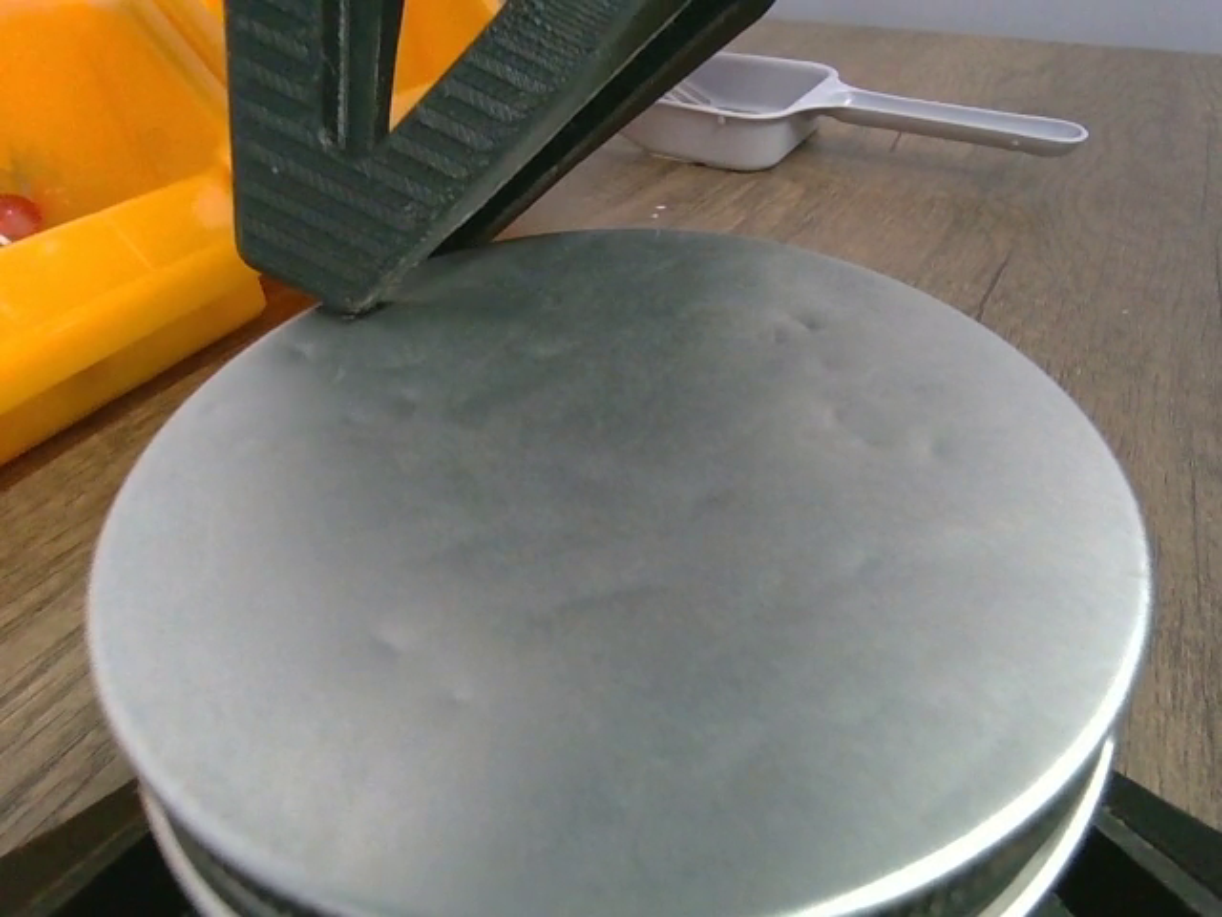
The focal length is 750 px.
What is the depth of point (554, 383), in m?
0.068
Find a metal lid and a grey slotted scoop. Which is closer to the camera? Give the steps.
Metal lid: at (673, 574), depth ≈ 5.0 cm
Grey slotted scoop: at (760, 94), depth ≈ 34.4 cm
Compare the depths: 5.0 < 34.4
Closer: metal lid
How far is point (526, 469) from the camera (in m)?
0.059
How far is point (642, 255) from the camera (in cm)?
8.6
